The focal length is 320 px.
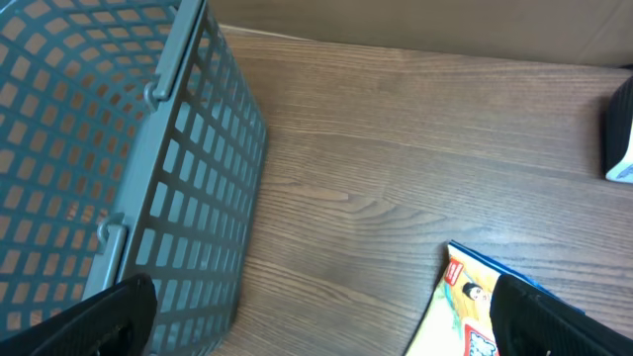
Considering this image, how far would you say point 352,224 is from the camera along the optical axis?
1.454 ft

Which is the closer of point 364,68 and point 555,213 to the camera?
point 555,213

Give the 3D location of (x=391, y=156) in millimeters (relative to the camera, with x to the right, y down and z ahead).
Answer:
(106, -32, 464)

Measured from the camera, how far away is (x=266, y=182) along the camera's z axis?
0.494m

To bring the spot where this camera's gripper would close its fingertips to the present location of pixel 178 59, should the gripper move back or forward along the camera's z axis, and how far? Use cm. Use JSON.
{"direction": "forward", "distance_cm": 13.5}

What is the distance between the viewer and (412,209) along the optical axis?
1.419 feet

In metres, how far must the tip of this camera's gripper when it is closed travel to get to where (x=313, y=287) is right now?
0.351

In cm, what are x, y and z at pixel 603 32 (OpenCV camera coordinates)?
(35.3, -18.1, 39.3)

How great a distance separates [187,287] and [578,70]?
0.563m

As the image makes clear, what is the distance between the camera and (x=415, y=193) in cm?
43.9

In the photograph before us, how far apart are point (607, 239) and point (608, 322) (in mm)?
92

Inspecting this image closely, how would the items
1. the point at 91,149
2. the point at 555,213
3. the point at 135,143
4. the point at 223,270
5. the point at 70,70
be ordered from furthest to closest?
1. the point at 135,143
2. the point at 91,149
3. the point at 70,70
4. the point at 555,213
5. the point at 223,270

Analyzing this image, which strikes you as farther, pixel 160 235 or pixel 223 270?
pixel 223 270

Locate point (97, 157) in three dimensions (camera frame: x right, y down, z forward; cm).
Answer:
(-32.4, -3.1, 46.9)

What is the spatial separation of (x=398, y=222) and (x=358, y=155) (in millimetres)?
113

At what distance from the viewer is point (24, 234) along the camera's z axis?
384mm

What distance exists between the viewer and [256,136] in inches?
17.06

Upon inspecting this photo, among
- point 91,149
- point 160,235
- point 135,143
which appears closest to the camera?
point 160,235

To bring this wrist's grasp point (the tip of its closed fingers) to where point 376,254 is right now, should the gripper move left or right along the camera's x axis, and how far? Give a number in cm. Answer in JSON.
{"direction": "right", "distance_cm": 7.8}

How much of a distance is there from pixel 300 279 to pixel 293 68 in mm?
347

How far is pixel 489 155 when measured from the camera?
43.3 cm

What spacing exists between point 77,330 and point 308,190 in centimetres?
41.2

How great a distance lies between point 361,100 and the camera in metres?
0.504

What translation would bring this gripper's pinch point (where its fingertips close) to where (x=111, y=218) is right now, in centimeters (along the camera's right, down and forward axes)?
(-12.6, -1.0, 10.1)

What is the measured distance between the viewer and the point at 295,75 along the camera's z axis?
0.547 m

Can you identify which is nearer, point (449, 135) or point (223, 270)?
point (223, 270)

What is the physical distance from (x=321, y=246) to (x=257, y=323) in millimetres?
133
